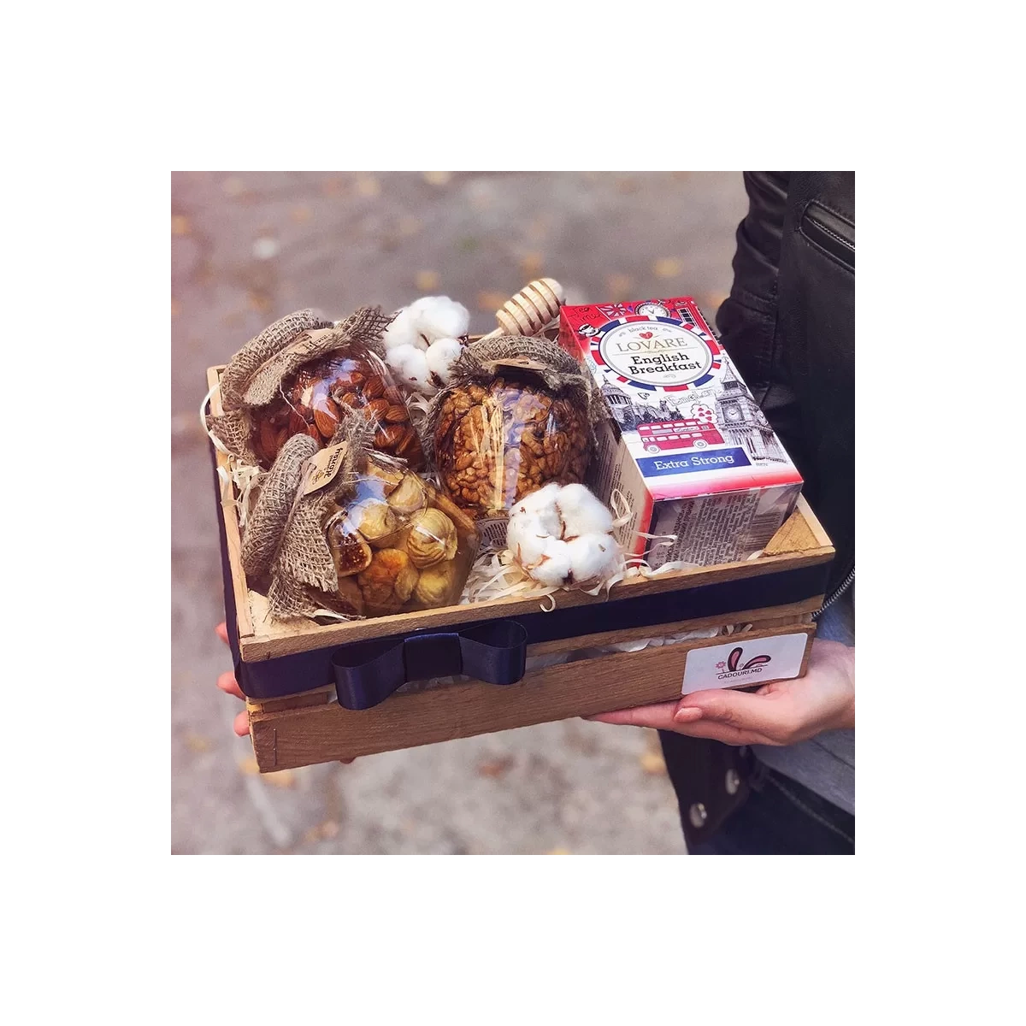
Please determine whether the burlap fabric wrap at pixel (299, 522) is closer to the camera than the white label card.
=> Yes.
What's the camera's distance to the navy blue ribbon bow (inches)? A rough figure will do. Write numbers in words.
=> Twenty-nine inches.
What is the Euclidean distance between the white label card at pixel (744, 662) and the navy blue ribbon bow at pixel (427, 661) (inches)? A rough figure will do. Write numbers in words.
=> Seven inches.
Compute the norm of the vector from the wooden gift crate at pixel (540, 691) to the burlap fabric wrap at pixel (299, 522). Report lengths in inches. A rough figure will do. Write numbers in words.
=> Seven inches.
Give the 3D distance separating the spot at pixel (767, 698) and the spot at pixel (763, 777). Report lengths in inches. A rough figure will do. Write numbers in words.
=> Four inches.
